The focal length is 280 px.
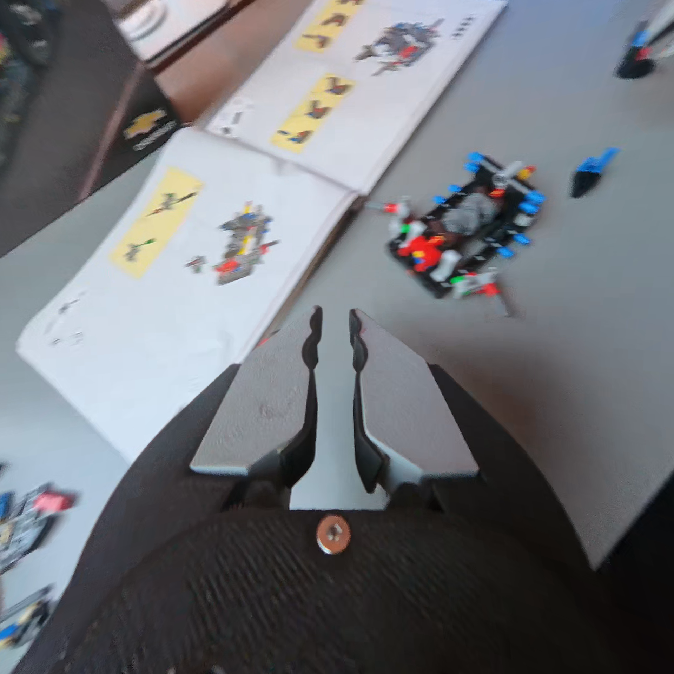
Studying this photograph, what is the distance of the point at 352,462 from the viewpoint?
0.592 ft

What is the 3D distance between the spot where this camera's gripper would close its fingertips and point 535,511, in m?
0.115

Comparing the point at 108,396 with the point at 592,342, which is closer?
the point at 592,342

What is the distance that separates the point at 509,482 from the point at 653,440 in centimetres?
17.3

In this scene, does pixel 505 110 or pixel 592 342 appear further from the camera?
pixel 505 110

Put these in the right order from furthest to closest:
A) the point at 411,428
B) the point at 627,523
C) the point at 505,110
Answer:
1. the point at 505,110
2. the point at 627,523
3. the point at 411,428

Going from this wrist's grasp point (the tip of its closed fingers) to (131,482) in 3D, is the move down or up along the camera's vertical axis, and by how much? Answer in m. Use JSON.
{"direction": "down", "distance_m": 0.046}

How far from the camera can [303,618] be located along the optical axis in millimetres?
41

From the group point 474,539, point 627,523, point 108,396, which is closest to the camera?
point 474,539

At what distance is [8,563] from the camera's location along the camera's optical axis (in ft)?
0.618

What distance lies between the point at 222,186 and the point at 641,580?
435 mm

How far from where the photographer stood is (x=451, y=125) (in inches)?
9.72

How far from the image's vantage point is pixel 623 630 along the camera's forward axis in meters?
0.197

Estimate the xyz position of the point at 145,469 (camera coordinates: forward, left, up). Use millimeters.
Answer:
(64, 43, -30)

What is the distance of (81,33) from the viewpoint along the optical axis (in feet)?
0.708

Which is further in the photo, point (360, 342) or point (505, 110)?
point (505, 110)

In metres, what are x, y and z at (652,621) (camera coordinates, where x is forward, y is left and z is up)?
(0.201, -0.224, -0.202)

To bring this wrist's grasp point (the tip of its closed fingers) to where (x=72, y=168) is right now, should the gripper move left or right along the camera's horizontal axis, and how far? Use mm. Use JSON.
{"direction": "left", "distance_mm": 251}

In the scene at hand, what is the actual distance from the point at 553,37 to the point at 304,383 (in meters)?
0.393

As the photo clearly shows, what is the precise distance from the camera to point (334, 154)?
25.1 centimetres

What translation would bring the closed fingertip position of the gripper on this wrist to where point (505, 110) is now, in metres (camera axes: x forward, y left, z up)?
(0.090, -0.145, 0.180)

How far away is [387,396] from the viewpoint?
83 millimetres

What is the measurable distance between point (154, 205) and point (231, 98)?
14.8cm

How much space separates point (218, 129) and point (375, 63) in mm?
168

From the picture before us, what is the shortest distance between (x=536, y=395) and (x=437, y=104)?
262mm

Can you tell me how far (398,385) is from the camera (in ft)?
0.283

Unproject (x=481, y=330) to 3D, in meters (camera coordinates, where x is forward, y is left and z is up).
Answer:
(0.192, -0.098, 0.004)
